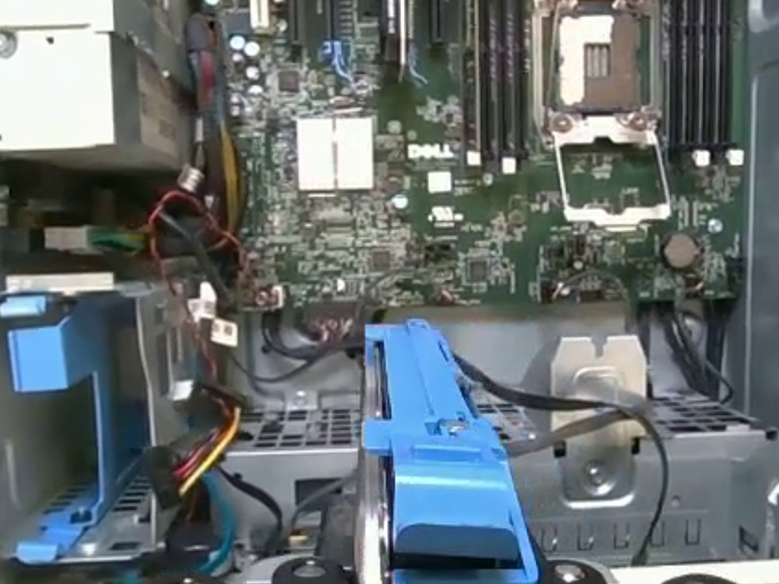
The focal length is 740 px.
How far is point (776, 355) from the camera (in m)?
0.414
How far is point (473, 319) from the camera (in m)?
0.449
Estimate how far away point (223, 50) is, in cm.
41.7
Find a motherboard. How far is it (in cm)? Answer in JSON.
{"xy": [483, 52], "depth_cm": 42.0}
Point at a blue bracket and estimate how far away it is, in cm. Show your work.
Pixel: (462, 557)
Endpoints: (393, 523), (520, 510)
Span in pixels = sqrt((520 - 393)^2 + (523 - 510)^2) = 128 px
Actual span: about 1.9 cm
Distance from the camera = focal length * actual span / span in pixels = 740 * 1.9 / 128 = 11.0 cm
